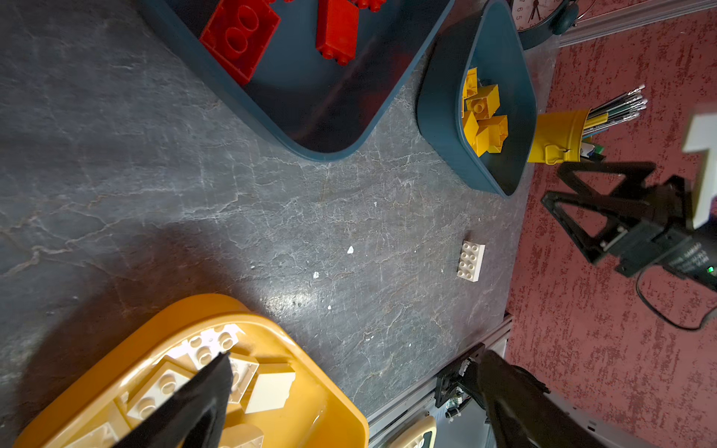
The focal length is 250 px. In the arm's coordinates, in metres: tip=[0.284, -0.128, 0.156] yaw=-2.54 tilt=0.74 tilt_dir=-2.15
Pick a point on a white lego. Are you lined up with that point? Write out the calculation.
White lego: at (471, 251)
Spot straight below the gripper: (235, 259)
Error right in the picture ≈ 0.385 m
Error up in the picture ≈ -0.069 m (measured parallel to the ground, though from here the point appears above the landing spot)
Picture right, in the arm's axes = (cos(yaw), sin(yaw)) = (cos(-2.54), sin(-2.54)) = (-0.824, -0.566)
Picture up, in the arm's axes = (-sin(yaw), cos(yaw)) = (0.566, -0.824)
Move = error right × picture right + error up × picture up = 0.385 × (-0.824, -0.566) + (-0.069) × (0.566, -0.824) = (-0.356, -0.161) m
Target = tip + move = (0.284, -0.128) + (-0.356, -0.161) = (-0.072, -0.289) m
Distance to move = √((-0.356)² + (-0.161)²) = 0.391 m
Lined up (within 0.02 m)? 0.391 ≥ 0.02, so no
